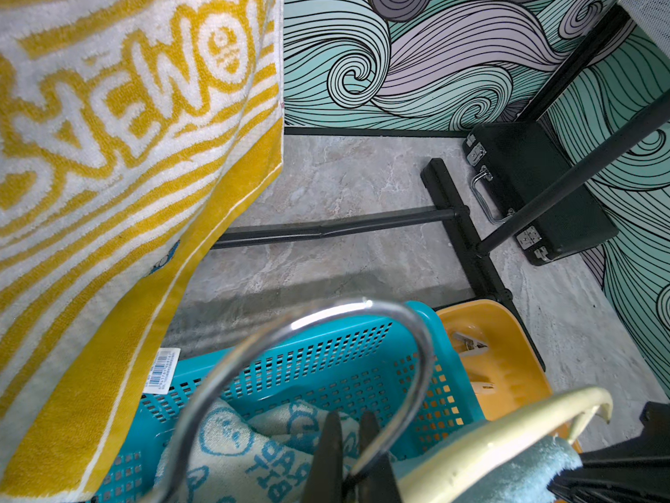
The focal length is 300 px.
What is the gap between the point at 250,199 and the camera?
35.5cm

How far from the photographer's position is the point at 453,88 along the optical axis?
617mm

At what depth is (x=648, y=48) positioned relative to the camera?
1.681 ft

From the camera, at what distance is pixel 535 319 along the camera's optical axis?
0.501 meters

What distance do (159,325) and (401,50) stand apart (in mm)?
542

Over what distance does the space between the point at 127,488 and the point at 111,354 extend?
0.121m

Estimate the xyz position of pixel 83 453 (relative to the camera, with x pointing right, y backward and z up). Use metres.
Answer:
(-0.170, -0.211, -0.129)

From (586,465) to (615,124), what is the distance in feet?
2.209

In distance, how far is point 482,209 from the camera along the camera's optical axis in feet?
1.933

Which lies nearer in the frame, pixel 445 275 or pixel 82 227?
pixel 82 227

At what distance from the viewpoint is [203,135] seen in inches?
7.54

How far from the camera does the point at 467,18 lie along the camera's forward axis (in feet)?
1.653

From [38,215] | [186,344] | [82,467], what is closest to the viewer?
[38,215]

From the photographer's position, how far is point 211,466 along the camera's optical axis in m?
0.282

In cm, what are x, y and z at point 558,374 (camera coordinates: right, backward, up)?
(36.2, -46.2, -18.6)

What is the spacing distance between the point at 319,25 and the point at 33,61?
1.483ft

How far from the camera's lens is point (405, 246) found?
50.3 cm

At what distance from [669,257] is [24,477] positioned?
886 mm

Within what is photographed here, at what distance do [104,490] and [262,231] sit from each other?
0.922 feet

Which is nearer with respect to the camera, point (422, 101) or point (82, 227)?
point (82, 227)

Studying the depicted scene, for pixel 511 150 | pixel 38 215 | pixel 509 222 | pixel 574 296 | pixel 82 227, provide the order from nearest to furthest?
pixel 38 215 → pixel 82 227 → pixel 509 222 → pixel 574 296 → pixel 511 150

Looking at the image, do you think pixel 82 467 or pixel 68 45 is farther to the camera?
pixel 82 467

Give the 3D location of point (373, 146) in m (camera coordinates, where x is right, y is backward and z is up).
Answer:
(0.078, -0.593, 0.196)
